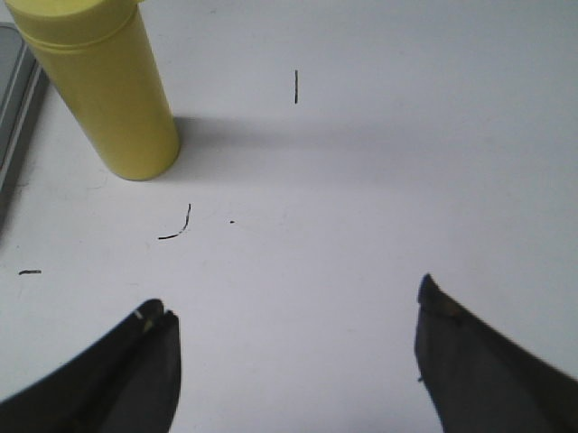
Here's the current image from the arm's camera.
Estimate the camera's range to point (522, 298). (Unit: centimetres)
32.2
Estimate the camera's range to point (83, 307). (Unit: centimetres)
31.1
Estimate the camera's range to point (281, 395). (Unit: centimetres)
29.0
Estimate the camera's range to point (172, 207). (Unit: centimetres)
34.7
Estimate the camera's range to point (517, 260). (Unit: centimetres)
33.5
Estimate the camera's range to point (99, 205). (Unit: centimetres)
34.5
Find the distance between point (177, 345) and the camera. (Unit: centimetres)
11.6
